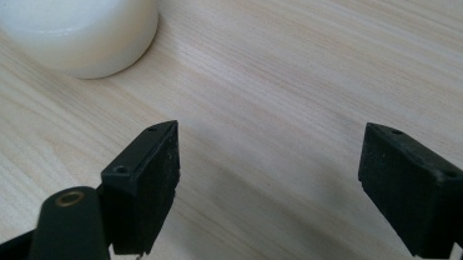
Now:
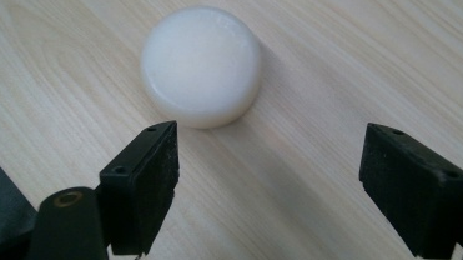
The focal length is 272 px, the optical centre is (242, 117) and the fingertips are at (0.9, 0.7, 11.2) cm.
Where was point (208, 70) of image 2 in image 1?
out of view
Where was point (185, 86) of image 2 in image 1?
[44, 8]
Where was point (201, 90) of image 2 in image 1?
[64, 7]
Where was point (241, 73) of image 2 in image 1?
out of view
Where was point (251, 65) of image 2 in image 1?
out of view
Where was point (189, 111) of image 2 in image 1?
[53, 35]
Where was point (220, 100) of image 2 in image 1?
[88, 13]
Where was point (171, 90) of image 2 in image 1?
[27, 17]
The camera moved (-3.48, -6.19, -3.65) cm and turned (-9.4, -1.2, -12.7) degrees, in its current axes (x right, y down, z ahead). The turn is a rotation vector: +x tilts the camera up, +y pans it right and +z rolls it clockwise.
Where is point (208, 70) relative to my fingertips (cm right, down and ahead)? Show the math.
In image 1: out of view, so can't triangulate
Estimated depth ≈ 13.9 cm
Right of the camera = (x - centre x) · depth / focal length = (208 - 242) · 13.9 / 272 = -1.7 cm
Down from the camera = (y - centre y) · depth / focal length = (70 - 117) · 13.9 / 272 = -2.4 cm
From the fingertips = (right, down, depth) - fingertips = (-1.7, -2.4, 13.9) - (0.9, 0.7, 11.2) = (-2.6, -3.1, 2.7) cm
Between the fingers? no
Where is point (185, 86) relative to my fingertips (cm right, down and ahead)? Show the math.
In image 1: (44, 8)
Lens distortion: small
Corrected for the turn = (44, 8) rotated by (9.4, 1.2, 12.7) degrees = (70, -91)
Parallax in y = -91 - 86 = -177 px
Pixels from centre = -91 - 117 = -208 px
Depth = (focal length · move down - pixels from centre · move ahead) / parallax = (272 · (-6.19) - (-208) · (-3.65)) / (-177) = (-1683.68 - 759.2) / (-177) = -2442.88 / (-177) = 13.8 cm
Right of the camera = (x - centre x) · depth / focal length = (185 - 242) · 13.8 / 272 = -2.9 cm
Down from the camera = (y - centre y) · depth / focal length = (86 - 117) · 13.8 / 272 = -1.6 cm
From the fingertips = (right, down, depth) - fingertips = (-2.9, -1.6, 13.8) - (0.9, 0.7, 11.2) = (-3.8, -2.3, 2.6) cm
Between the fingers? no
